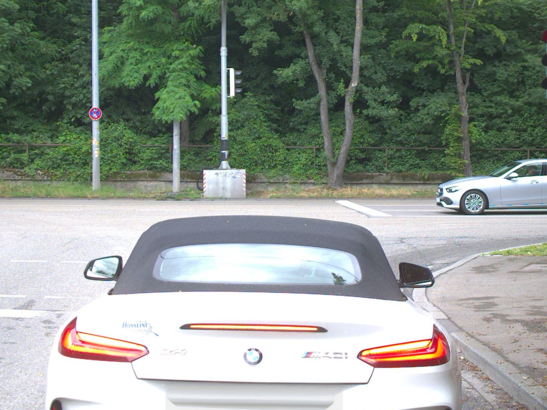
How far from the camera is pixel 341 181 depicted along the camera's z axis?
132 ft

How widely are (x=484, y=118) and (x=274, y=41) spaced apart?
7891mm

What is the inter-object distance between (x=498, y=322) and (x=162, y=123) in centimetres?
3163

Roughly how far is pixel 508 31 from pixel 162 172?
12.8m

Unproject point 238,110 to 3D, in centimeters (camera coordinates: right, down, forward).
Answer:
(-121, -328, 4105)

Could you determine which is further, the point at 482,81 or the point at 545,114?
the point at 482,81

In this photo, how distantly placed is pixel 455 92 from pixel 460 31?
91.3 inches

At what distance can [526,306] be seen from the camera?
12936 millimetres

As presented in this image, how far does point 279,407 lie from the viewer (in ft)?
15.5

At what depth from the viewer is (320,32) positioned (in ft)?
131

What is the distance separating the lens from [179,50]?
4095cm

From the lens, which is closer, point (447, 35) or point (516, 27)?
point (447, 35)

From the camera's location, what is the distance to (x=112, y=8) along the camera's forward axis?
146 ft

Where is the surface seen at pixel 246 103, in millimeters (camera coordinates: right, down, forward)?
(-994, -3714, 43217)

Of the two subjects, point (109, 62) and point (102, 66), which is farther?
point (102, 66)

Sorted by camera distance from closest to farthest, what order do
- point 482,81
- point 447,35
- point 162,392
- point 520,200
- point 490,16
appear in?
point 162,392
point 520,200
point 447,35
point 490,16
point 482,81

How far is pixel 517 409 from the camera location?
7984 millimetres

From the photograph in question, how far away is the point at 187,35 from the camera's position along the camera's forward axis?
41.4 m

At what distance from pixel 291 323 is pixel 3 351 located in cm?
565

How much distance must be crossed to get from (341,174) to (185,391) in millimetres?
35789

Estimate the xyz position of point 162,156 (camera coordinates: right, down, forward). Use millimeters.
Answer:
(-3848, -1663, 40940)

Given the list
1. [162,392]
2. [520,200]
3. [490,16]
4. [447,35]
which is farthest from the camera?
[490,16]

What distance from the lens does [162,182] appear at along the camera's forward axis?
40.8m
